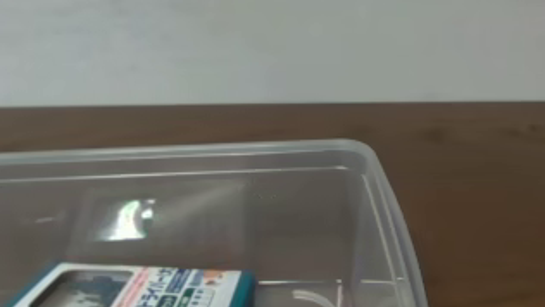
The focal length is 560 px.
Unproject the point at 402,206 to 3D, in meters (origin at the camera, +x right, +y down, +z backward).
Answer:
(0.102, 0.041, -0.436)

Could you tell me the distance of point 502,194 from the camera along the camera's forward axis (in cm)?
44.4

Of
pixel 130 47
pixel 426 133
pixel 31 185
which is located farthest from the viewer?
pixel 130 47

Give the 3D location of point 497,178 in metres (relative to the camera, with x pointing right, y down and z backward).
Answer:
(0.189, 0.021, -0.465)

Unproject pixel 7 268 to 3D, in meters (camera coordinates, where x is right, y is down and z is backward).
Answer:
(-0.172, 0.075, -0.362)

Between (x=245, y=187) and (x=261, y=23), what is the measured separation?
11.71 inches

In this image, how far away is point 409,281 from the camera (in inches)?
8.51

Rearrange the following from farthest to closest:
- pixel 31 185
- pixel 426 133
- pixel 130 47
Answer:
pixel 130 47 > pixel 426 133 > pixel 31 185

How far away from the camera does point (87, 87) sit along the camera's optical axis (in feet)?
2.090

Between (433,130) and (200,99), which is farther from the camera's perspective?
(200,99)

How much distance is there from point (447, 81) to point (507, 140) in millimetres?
105

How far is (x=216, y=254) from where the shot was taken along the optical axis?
0.360m

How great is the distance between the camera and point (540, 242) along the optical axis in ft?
1.271

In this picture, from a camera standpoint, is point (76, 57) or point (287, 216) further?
point (76, 57)

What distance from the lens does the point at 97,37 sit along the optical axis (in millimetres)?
608

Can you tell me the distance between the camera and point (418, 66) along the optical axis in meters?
0.595

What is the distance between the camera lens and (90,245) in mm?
355

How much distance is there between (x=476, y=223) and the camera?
41.0cm

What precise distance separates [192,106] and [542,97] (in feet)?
1.254

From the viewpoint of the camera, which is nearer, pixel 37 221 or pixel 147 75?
pixel 37 221

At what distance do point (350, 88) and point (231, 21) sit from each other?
0.146 m

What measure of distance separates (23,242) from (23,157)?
5.9cm

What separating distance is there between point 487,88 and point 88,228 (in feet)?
1.450
